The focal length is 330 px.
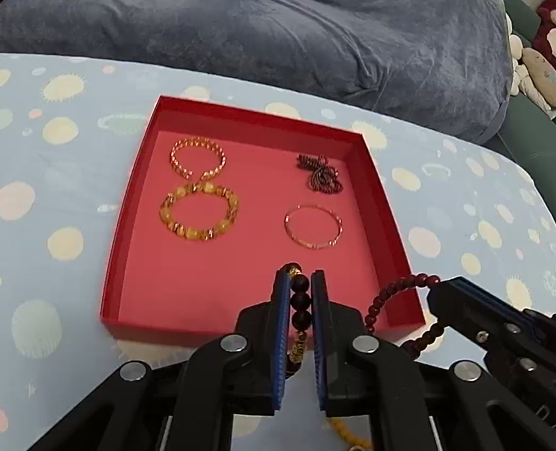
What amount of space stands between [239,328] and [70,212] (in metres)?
0.25

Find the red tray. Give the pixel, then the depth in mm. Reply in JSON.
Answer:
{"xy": [122, 275], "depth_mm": 239}

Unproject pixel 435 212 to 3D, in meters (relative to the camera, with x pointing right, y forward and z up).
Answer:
(0.212, 0.409, 0.014)

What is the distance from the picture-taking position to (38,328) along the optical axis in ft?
0.64

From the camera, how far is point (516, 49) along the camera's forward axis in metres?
1.27

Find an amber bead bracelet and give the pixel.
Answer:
(200, 213)

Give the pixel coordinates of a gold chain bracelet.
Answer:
(198, 162)

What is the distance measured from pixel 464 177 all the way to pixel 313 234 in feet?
1.10

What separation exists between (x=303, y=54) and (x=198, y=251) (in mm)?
731

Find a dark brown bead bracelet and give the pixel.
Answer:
[300, 302]

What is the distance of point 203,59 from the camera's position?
0.77 meters

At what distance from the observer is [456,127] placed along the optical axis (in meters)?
1.03

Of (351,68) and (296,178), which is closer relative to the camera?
(296,178)

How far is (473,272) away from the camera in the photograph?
0.36 m

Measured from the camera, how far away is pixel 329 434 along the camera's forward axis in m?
0.22

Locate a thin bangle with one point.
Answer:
(312, 227)

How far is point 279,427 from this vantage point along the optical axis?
213 millimetres

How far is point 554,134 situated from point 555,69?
2.666ft

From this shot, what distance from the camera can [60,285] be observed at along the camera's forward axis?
22.1 centimetres

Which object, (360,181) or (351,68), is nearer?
(360,181)

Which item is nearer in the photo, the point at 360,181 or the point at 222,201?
the point at 222,201

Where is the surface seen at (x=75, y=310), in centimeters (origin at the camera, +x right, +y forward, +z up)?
(-15.7, 21.6, -6.9)
